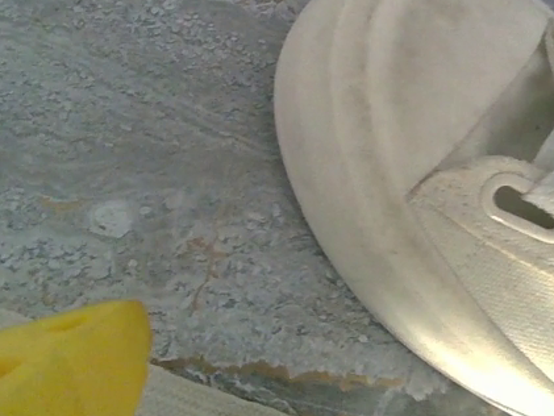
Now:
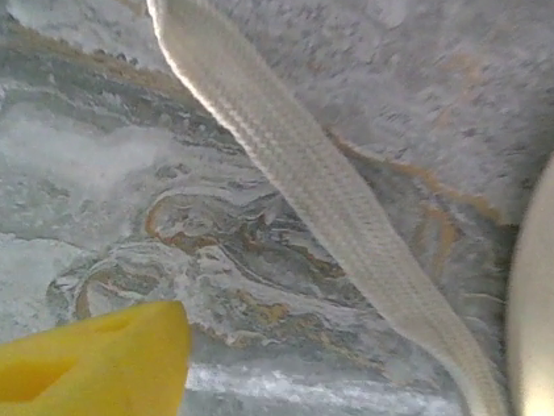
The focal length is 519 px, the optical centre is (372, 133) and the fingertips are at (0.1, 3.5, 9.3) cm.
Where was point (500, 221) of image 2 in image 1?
[289, 376]
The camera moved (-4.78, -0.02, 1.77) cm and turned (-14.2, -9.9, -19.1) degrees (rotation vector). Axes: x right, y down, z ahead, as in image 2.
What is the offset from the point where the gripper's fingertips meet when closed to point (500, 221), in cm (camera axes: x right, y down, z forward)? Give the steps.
Match in image 1: (289, 376)
Lens distortion: small
With the camera's turn undone = (289, 376) rotated by (14.2, 9.9, 19.1) degrees = (333, 210)
Shift in x = 333 - 500 = -167 px
Pixels from centre = 333 - 372 = -39 px
Depth = (focal length * move right - pixels from centre * move ahead) / shift = (519 * (-4.78) - (-39) * 1.77) / (-167) = (-2480.82 - (-69.03)) / (-167) = -2411.79 / (-167) = 14.4 cm
Right of the camera = (x - centre x) * depth / focal length = (500 - 372) * 14.4 / 519 = 3.6 cm
Down from the camera = (y - centre y) * depth / focal length = (221 - 133) * 14.4 / 519 = 2.4 cm
From the fingertips = (right, down, depth) - fingertips = (3.6, 2.4, 14.4) - (0.1, 3.5, 9.3) = (3.5, -1.1, 5.1) cm
Would the fingertips close on that exact spot? no
